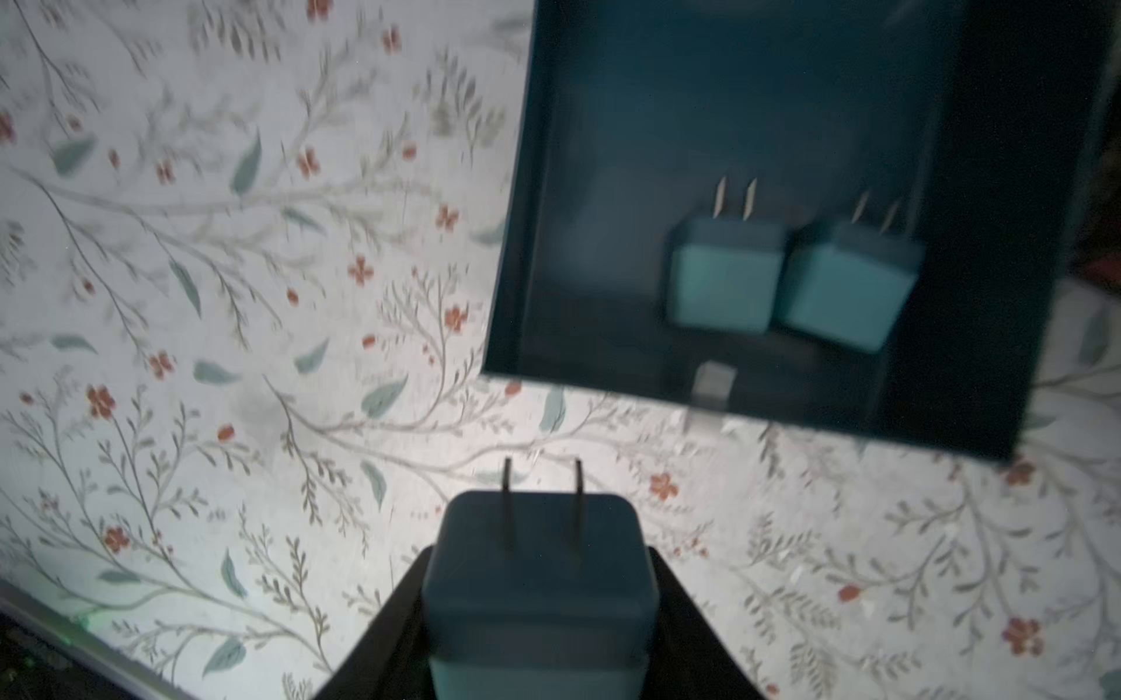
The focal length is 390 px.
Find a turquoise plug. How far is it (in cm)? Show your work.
Pixel: (726, 258)
Edge pixels: (672, 250), (782, 259)
Apparent size = √((782 - 672)² + (259 - 250)²) = 110 px
Actual size ≈ 4.5 cm
Distance = focal length × actual size / apparent size = 390 × 4.5 / 110 = 16.0 cm
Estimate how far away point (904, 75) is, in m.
0.182
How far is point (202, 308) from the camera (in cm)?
22.4
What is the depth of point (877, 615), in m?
0.194
